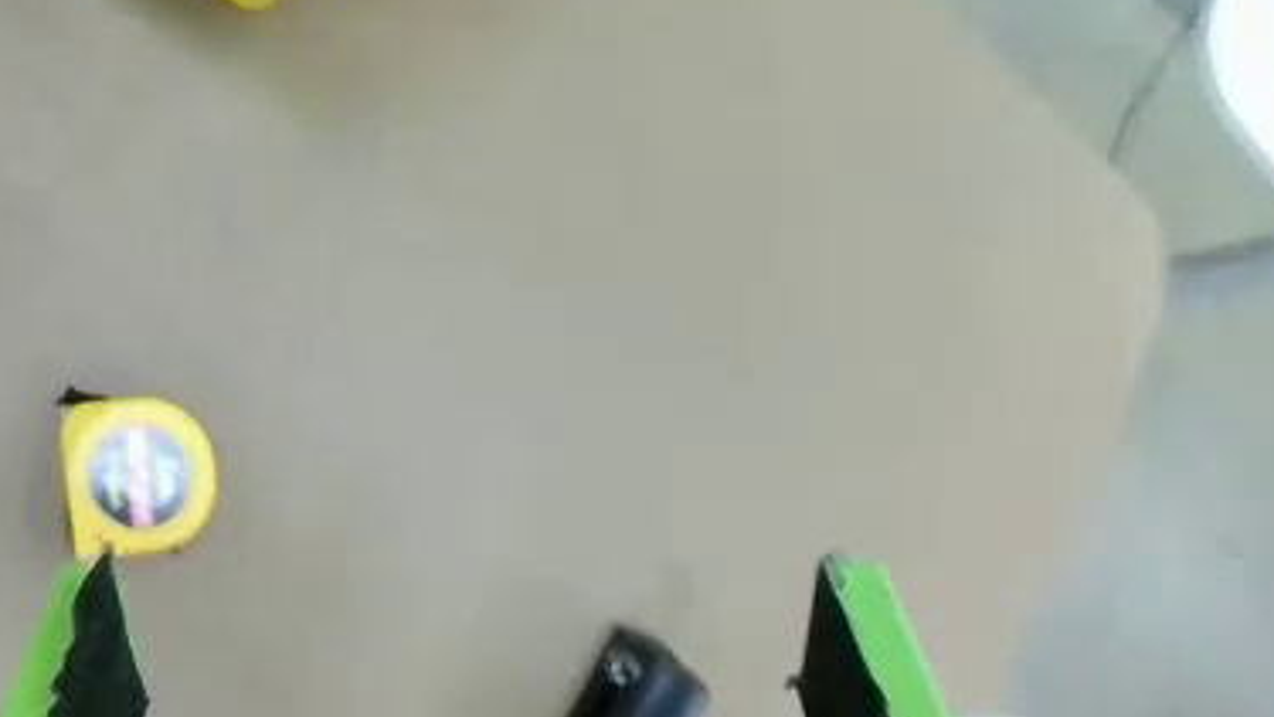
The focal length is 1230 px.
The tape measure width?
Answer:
5.9 centimetres
